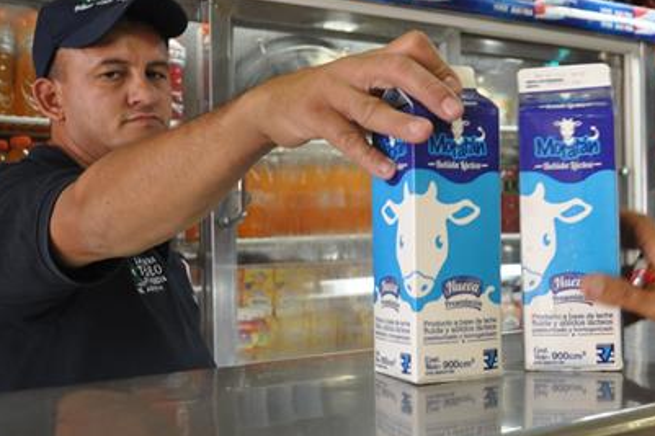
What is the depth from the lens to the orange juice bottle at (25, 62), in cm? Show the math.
Edges: (23, 8), (27, 116)
Real size across the line of sight: about 29.9 cm
Apparent size = sqrt((27 - 23)^2 + (116 - 8)^2) = 108 px
Focal length: about 840 px
Depth = focal length * real size / apparent size = 840 * 29.9 / 108 = 232.6 cm
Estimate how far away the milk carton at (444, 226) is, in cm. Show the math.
Edges: (458, 66), (462, 379)
Real size across the line of sight: about 26.9 cm
Apparent size = sqrt((462 - 458)^2 + (379 - 66)^2) = 313 px
Depth = focal length * real size / apparent size = 840 * 26.9 / 313 = 72.2 cm
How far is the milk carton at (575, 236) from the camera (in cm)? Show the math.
Edges: (566, 65), (572, 372)
Real size across the line of sight: about 28.2 cm
Apparent size = sqrt((572 - 566)^2 + (372 - 65)^2) = 307 px
Depth = focal length * real size / apparent size = 840 * 28.2 / 307 = 77.2 cm
